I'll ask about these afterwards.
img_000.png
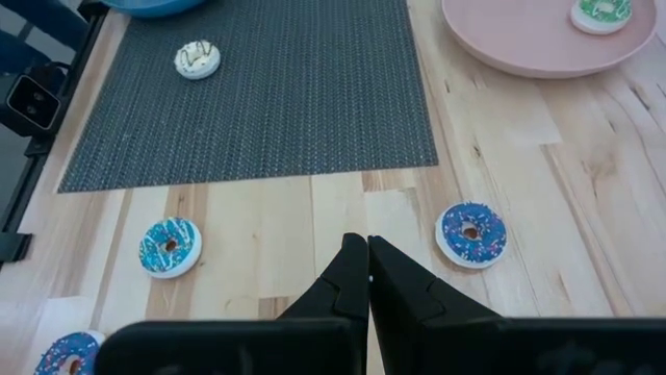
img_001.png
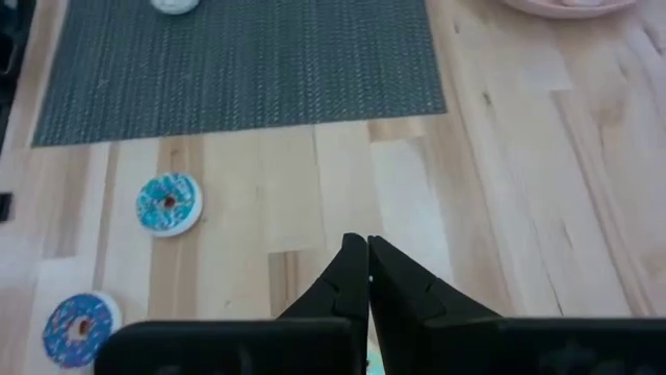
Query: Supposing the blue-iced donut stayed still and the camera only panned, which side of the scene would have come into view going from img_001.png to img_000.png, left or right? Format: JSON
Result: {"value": "left"}
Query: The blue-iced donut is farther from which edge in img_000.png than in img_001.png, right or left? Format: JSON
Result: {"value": "left"}
